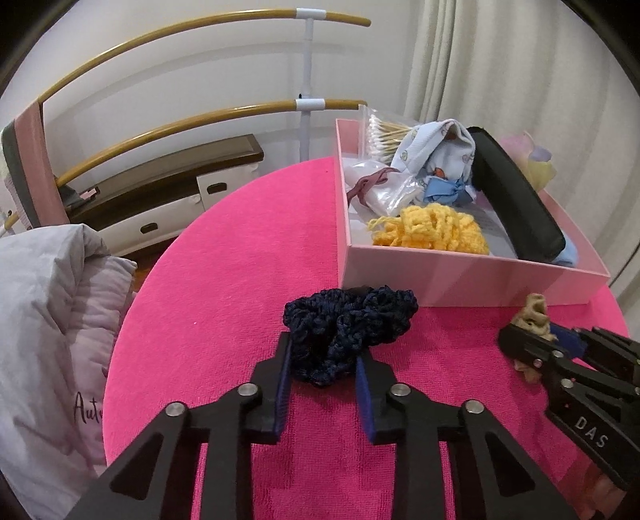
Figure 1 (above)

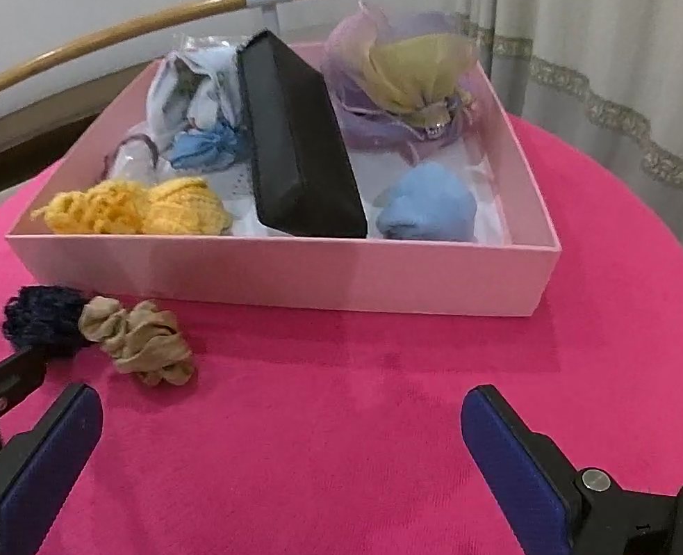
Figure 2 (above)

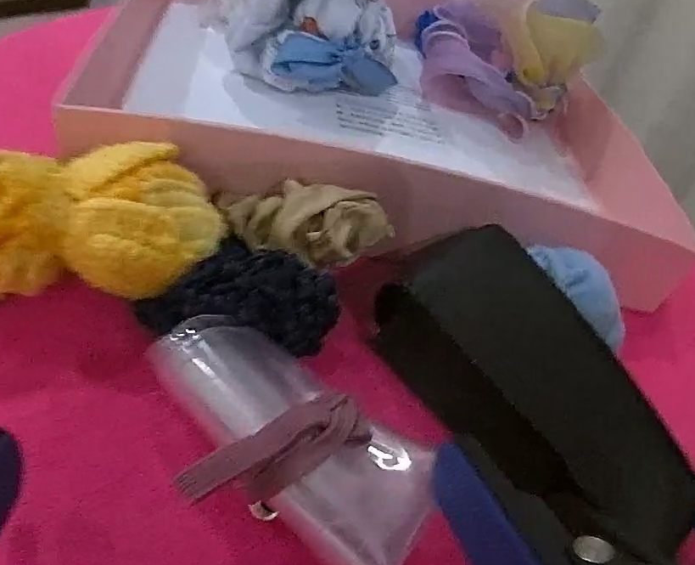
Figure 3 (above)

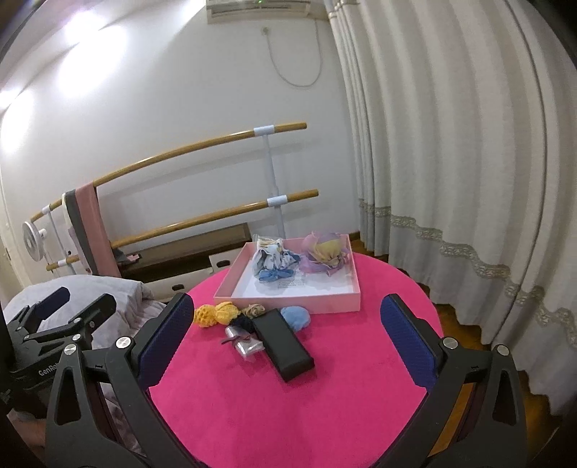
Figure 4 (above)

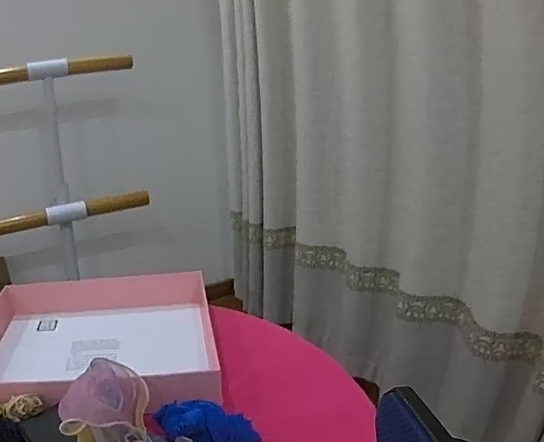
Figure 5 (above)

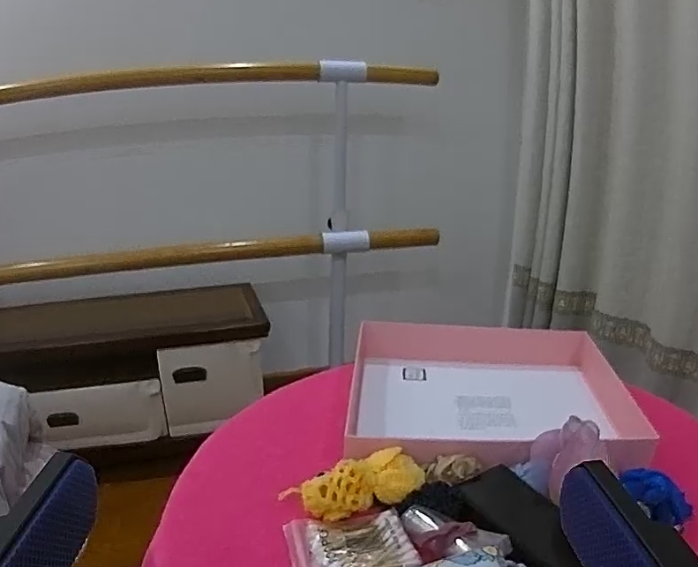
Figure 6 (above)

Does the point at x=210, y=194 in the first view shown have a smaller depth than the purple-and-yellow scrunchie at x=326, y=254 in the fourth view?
No
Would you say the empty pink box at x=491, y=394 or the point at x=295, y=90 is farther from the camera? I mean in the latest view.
point at x=295, y=90
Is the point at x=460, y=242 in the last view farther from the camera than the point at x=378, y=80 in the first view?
Yes
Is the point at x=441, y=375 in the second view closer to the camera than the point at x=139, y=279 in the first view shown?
Yes
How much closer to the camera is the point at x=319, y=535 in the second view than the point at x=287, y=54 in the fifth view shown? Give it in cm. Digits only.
145.4
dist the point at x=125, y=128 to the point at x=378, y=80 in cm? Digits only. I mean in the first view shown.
146.1
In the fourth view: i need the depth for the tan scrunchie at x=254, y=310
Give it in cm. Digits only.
37.4
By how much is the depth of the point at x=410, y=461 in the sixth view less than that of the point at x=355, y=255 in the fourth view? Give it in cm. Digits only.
7.5
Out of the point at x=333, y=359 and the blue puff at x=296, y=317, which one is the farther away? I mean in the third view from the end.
blue puff at x=296, y=317
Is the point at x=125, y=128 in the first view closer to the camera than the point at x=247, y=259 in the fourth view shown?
No
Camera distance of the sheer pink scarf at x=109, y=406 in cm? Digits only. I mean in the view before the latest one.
31.5
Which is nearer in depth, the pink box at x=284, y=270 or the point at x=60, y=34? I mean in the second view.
pink box at x=284, y=270
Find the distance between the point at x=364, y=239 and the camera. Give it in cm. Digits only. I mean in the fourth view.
186.2
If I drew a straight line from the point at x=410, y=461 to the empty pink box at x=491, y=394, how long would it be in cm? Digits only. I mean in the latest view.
20.8
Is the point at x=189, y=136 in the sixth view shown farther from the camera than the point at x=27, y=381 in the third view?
Yes
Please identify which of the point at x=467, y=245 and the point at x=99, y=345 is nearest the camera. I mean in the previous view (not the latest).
point at x=99, y=345
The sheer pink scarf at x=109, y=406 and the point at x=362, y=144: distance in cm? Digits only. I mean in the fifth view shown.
109.8
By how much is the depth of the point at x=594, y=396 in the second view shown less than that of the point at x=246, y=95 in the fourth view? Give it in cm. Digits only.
130.0
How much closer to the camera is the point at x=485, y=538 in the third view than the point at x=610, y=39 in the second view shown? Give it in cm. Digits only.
66.6
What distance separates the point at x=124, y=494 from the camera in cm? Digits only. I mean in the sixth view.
150.4
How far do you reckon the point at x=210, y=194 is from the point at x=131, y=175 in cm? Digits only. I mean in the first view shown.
45.2
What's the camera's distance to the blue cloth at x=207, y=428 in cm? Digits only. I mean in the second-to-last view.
34.4
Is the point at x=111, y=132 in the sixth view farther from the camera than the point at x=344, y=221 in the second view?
Yes
